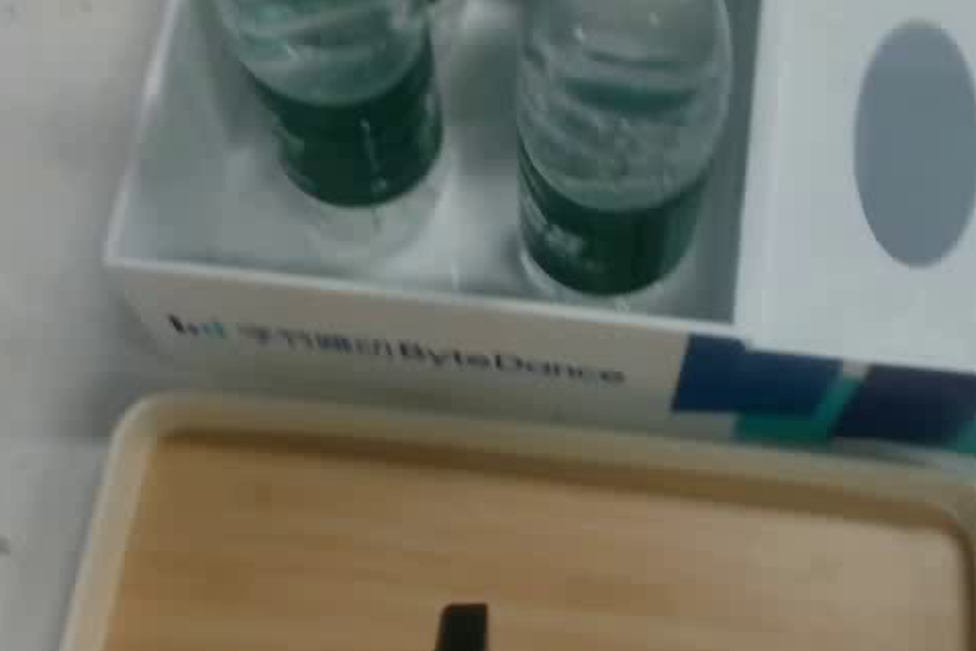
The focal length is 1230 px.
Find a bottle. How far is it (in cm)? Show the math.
Location: (623, 113)
Opposite edges: (517, 114), (727, 114)
Span in pixels = 727 - 517 = 210 px
Actual span ≈ 5.8 cm
Depth = focal length × actual span / span in pixels = 1230 × 5.8 / 210 = 34.0 cm
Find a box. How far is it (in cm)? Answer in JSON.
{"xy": [409, 347], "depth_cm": 40.4}
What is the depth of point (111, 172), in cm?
47.6
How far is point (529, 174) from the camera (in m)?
0.368
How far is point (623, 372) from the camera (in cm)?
40.0
